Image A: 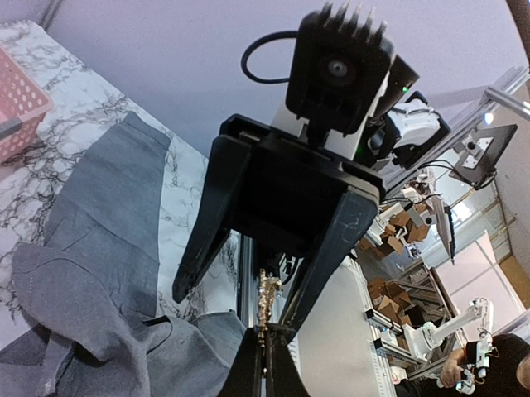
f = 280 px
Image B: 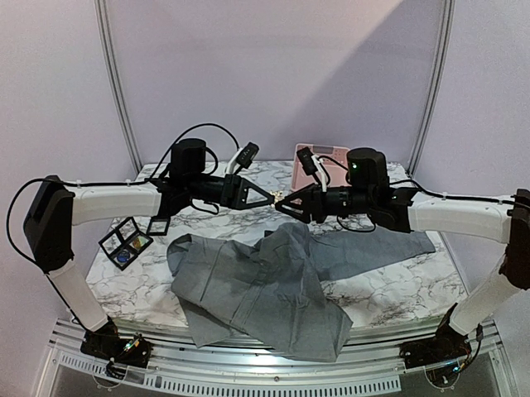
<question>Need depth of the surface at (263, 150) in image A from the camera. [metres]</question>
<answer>Around 0.142 metres.</answer>
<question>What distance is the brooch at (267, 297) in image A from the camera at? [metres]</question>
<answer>Maybe 0.092 metres.</answer>
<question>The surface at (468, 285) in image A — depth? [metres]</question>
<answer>Maybe 2.963 metres.</answer>
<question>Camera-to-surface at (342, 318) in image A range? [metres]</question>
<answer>Its depth is about 0.680 metres.</answer>
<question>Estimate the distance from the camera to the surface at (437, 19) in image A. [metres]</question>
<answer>It's 0.507 metres away.</answer>
